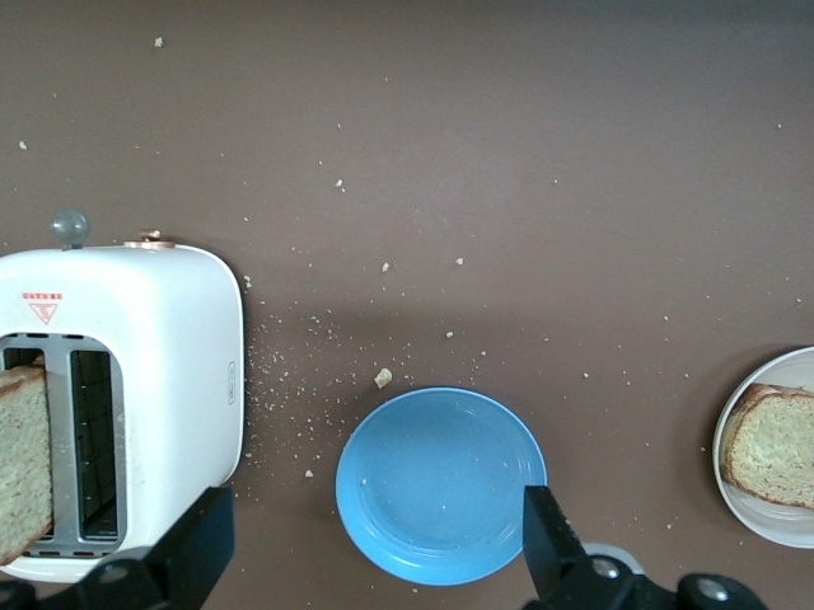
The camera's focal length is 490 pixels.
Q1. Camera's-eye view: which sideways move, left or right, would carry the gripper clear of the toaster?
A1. Right.

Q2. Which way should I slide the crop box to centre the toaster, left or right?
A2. Left.

